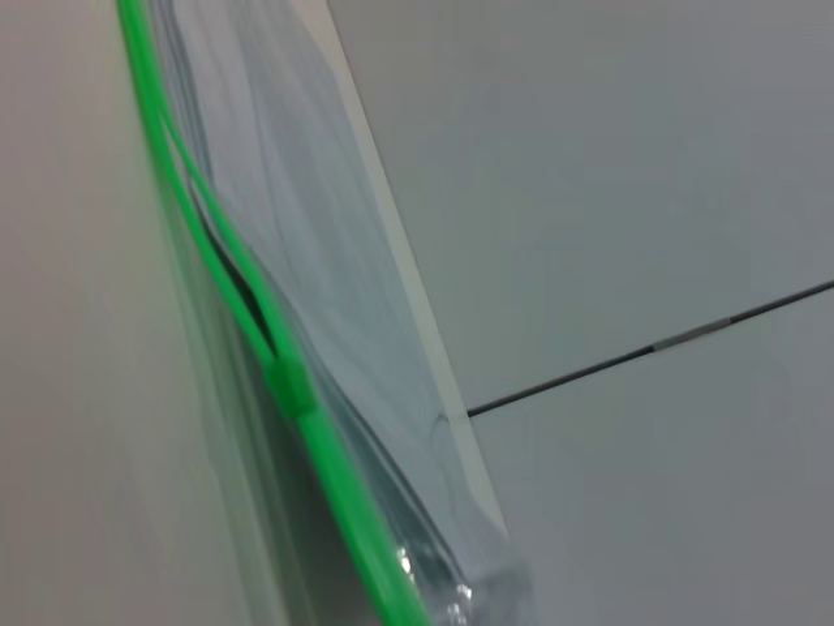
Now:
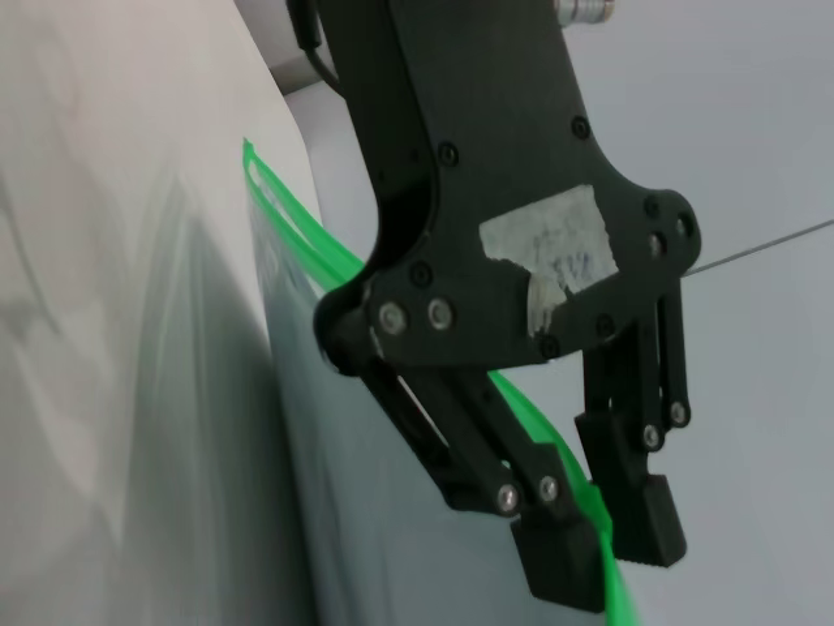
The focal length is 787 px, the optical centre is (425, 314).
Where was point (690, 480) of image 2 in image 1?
out of view
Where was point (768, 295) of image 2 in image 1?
out of view
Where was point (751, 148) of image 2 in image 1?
out of view
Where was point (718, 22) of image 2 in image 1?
out of view
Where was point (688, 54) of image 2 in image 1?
out of view
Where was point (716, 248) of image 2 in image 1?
out of view
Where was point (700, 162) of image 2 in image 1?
out of view
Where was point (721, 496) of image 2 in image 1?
out of view
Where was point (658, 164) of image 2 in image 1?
out of view
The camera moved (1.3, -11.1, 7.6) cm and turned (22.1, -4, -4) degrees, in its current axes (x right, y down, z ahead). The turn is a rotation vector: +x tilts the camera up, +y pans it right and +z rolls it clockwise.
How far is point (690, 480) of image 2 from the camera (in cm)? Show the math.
In image 1: out of view, so can't triangulate
Depth by eye: about 50.3 cm
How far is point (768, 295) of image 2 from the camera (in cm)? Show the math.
In image 1: out of view, so can't triangulate
Depth by eye: about 54.9 cm
